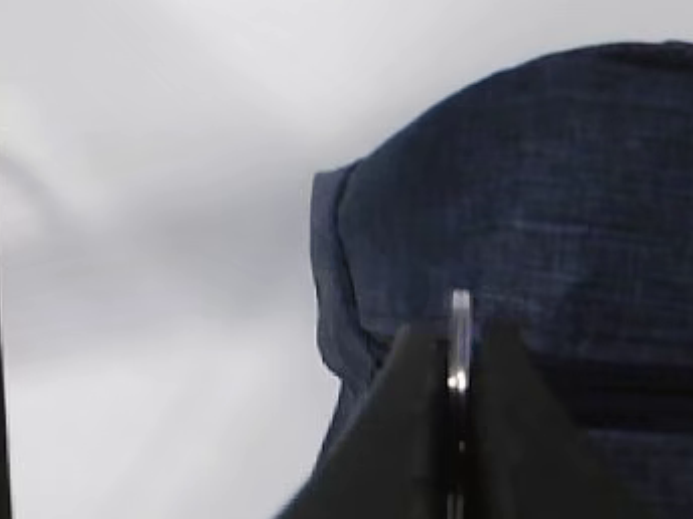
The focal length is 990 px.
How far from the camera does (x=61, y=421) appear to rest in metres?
0.394

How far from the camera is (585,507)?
79mm

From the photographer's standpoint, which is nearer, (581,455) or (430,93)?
(581,455)

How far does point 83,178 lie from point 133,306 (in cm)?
5.6

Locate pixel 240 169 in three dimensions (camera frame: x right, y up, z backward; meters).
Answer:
(-0.042, 0.036, -0.398)

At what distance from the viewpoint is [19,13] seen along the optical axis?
1.365ft

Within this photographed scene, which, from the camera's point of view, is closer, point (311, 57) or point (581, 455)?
point (581, 455)

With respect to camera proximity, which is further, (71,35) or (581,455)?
(71,35)

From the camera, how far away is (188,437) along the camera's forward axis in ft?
1.272

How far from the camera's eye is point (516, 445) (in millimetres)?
89

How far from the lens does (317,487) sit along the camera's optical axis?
85 millimetres

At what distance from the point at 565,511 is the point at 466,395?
2.7 centimetres

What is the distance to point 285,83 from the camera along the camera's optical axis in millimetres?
401

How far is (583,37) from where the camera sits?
392 mm

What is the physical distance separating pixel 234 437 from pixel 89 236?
3.81 inches

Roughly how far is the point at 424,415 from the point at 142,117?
331mm

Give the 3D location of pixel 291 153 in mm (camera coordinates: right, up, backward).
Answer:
(-22, 42, -397)

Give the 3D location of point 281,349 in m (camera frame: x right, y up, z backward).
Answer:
(-0.025, -0.034, -0.388)

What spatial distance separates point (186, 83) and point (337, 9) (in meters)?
0.068

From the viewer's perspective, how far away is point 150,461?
38.8 centimetres

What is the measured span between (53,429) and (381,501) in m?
0.334
